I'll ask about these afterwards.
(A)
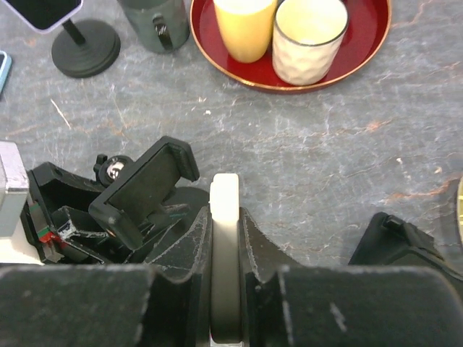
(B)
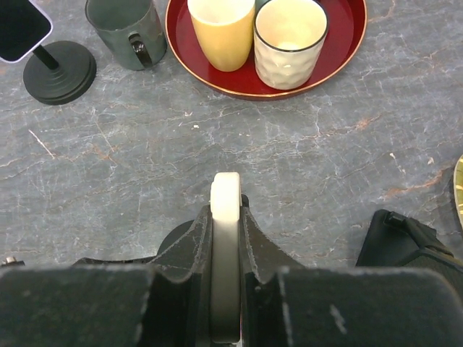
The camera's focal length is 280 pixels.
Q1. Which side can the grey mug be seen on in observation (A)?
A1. left

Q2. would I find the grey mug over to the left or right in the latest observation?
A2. left

